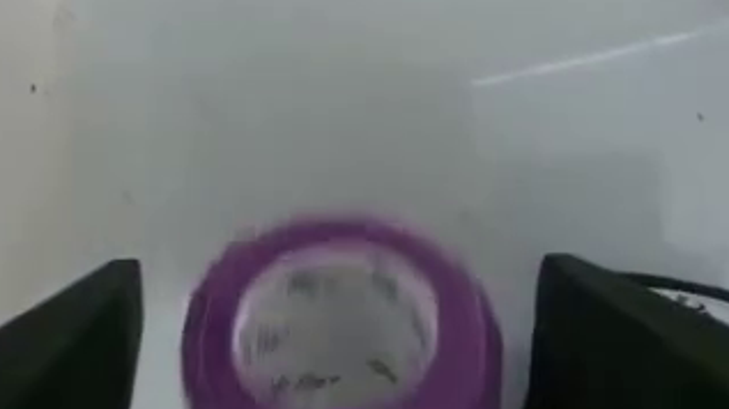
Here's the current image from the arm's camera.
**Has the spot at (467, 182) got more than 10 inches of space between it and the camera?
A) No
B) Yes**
A

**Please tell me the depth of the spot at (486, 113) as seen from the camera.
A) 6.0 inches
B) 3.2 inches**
A

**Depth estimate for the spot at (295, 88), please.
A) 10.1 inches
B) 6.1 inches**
B

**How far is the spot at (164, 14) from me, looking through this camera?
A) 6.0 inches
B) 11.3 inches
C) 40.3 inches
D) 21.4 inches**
A

